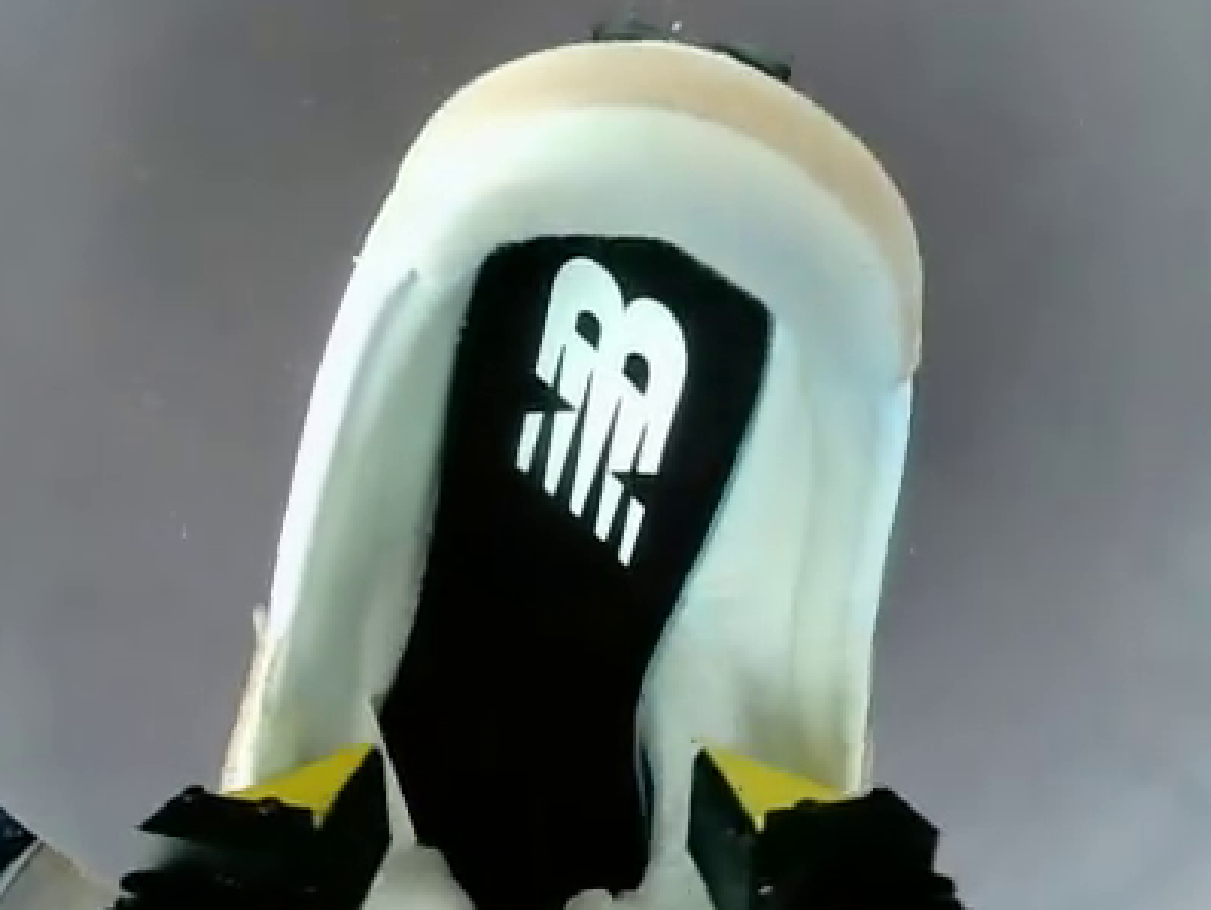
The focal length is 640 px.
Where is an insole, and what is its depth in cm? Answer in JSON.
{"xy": [607, 360], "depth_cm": 12.0}
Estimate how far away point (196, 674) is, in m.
0.220
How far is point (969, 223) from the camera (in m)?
0.131
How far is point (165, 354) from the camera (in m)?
0.171
